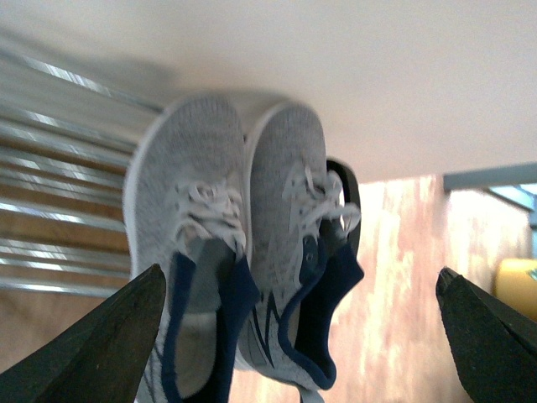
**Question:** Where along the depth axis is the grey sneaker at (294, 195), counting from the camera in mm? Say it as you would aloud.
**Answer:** two hundred eighty-four millimetres

